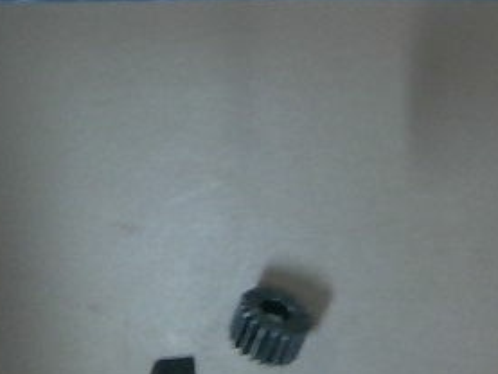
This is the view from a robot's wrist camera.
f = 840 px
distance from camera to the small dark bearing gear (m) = 0.24
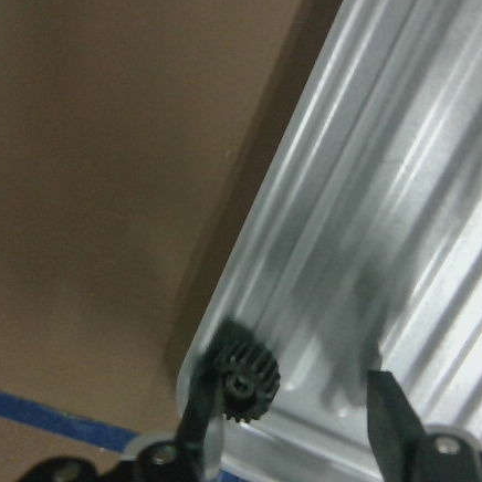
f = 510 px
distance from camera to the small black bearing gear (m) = 0.15
